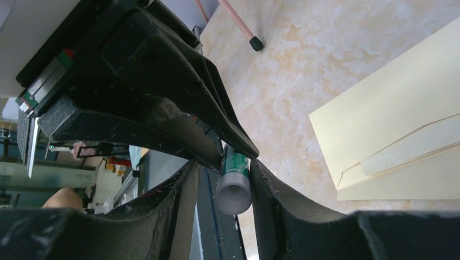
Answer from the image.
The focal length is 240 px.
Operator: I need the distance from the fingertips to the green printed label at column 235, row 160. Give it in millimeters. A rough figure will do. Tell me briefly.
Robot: roughly 8 mm
